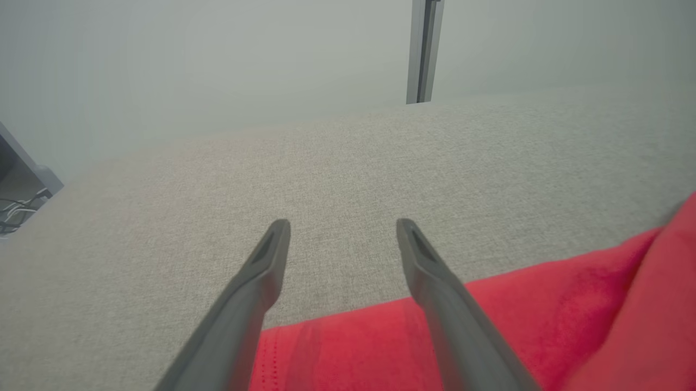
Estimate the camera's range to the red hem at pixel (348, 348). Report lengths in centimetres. 12.4 cm.
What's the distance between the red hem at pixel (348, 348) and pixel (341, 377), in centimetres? 1.2 cm.
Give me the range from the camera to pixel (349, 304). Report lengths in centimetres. 15.2 cm.
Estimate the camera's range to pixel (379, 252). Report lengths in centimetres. 17.6 cm.
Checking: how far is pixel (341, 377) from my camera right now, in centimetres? 11.7 cm.
